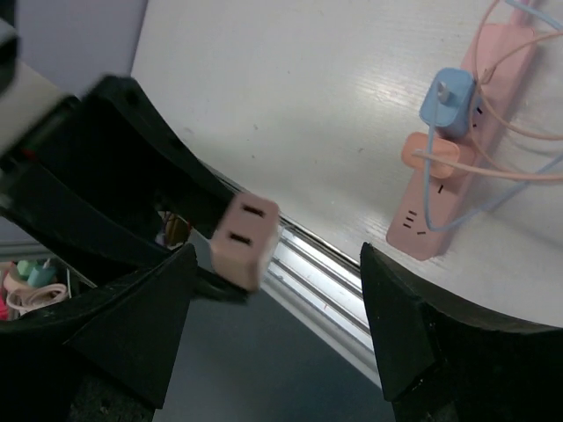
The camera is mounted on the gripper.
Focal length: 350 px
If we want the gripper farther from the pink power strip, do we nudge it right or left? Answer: left
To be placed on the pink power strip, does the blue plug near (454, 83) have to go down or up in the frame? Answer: down
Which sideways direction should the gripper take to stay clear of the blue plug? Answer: left
